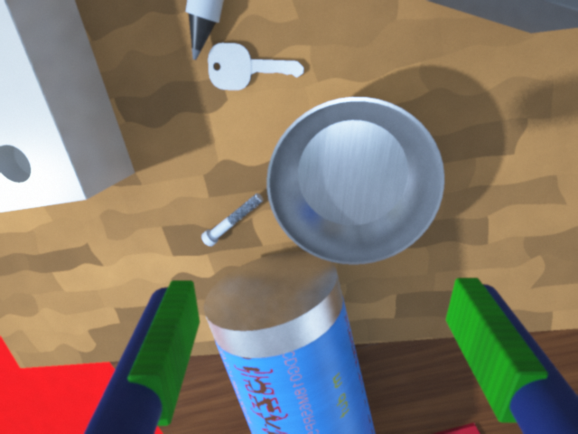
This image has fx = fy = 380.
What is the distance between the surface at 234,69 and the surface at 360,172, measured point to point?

About 3.2 inches.

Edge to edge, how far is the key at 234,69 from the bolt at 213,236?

About 2.1 inches.

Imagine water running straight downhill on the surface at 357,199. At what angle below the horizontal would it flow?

About 0°.

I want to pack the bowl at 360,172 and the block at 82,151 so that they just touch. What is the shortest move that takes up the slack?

About 3.3 inches.

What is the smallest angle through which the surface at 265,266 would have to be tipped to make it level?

About 90°.

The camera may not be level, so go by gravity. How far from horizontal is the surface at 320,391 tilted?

About 33°.

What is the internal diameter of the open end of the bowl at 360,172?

About 3.1 inches.

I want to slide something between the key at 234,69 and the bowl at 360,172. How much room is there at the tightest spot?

About 0.9 inches.

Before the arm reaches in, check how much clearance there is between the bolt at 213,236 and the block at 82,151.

About 2.0 inches.

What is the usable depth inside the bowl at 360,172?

About 0.8 inches.

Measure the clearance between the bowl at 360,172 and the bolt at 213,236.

About 0.6 inches.

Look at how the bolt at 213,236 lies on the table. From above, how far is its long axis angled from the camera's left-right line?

About 41°.

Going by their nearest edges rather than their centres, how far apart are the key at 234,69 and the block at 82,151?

About 2.3 inches.

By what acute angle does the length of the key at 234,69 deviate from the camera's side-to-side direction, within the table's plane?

About 2°.

